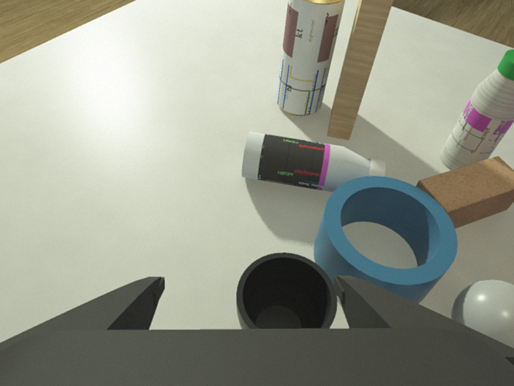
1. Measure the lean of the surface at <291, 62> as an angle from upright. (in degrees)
Roughly 0 deg
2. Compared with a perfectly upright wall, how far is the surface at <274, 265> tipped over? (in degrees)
Roughly 3 deg
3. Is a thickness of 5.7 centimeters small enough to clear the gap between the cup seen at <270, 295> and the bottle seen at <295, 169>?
Yes
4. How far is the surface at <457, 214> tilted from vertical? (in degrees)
Roughly 0 deg
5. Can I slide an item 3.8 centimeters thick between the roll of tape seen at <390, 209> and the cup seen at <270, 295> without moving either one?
No
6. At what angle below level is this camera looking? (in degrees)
Roughly 50 deg
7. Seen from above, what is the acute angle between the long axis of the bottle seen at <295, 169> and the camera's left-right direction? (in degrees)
Roughly 9 deg
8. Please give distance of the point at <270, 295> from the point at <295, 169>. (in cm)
Roughly 11.6 centimeters
